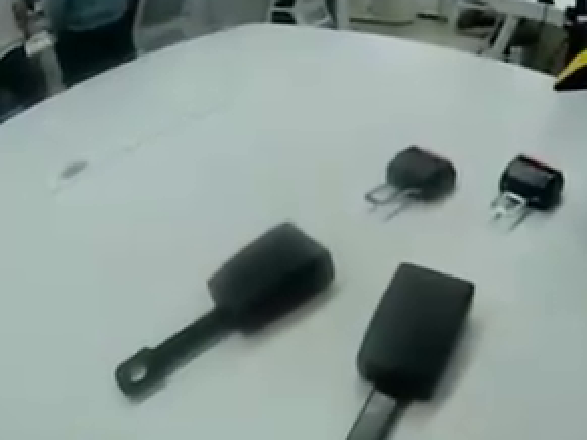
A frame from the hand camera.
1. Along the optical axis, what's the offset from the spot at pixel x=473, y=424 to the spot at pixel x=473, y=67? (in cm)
47.2
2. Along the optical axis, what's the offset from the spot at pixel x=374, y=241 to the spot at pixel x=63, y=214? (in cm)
8.8
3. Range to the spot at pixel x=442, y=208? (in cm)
34.0
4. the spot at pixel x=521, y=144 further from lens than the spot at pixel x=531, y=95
No.
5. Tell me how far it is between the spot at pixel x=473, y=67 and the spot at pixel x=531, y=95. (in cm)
14.2
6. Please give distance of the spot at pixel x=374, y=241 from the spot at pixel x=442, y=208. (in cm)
7.2
